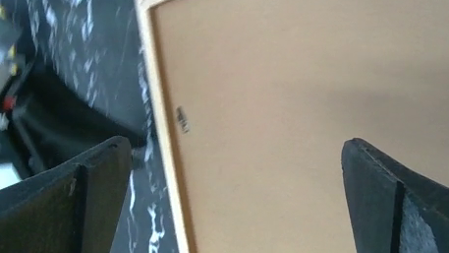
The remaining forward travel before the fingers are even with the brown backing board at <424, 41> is 8.5 cm.
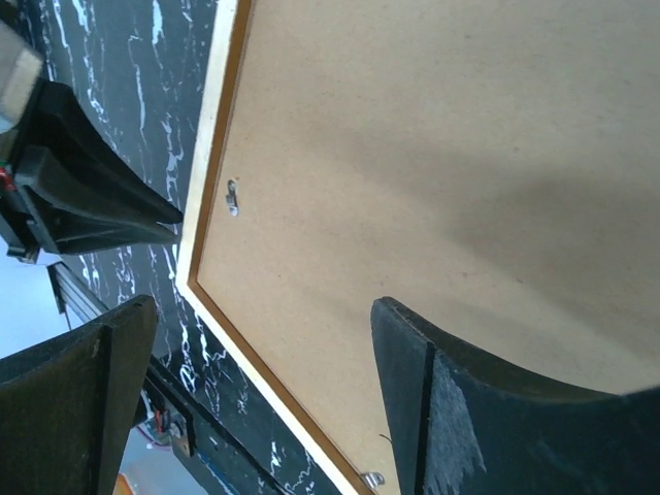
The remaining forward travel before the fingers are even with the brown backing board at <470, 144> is 5.1 cm.
